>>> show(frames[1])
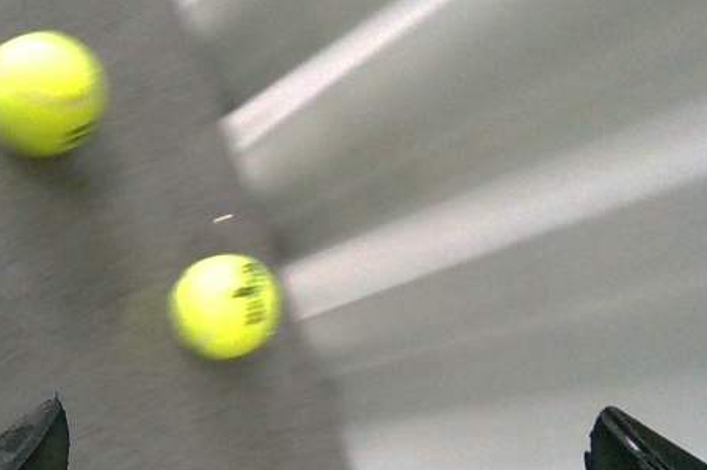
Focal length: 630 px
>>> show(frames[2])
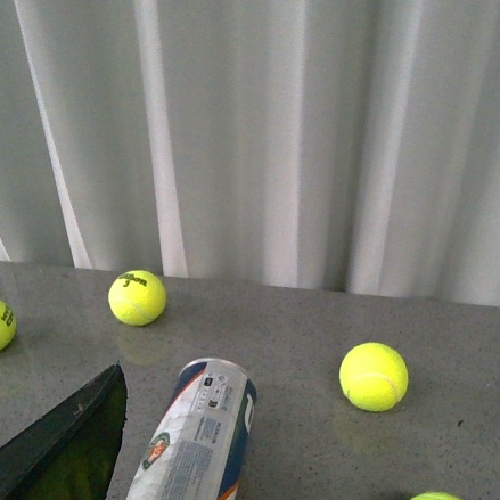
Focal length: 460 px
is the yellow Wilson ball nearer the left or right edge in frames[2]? right
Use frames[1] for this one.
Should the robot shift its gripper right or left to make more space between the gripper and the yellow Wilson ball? right
